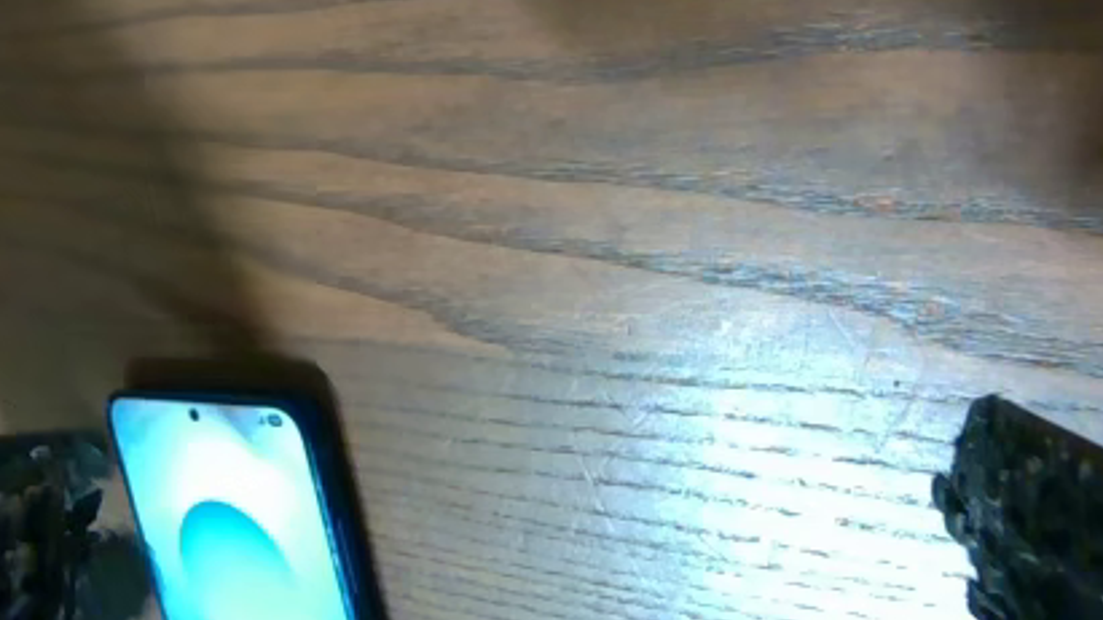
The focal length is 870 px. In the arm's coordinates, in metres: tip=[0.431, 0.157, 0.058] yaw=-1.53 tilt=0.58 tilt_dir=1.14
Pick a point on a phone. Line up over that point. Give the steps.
Phone: at (234, 468)
Where the gripper would land: (671, 338)
Offset right in the picture ~ -0.099 m
Offset up in the picture ~ -0.048 m
Picture right, in the arm's axes = (cos(yaw), sin(yaw)) = (cos(-1.53), sin(-1.53)) = (0.041, -0.999)
Picture up, in the arm's axes = (-sin(yaw), cos(yaw)) = (0.999, 0.041)
Move = offset right * picture right + offset up * picture up = -0.099 * (0.041, -0.999) + (-0.048) * (0.999, 0.041) = (-0.052, 0.097) m
Target = tip + move = (0.431, 0.157) + (-0.052, 0.097) = (0.379, 0.254) m
Distance to move = sqrt((-0.052)**2 + 0.097**2) = 0.110 m
Lined up before moving (within 0.02 m)? 0.110 >= 0.02, so no
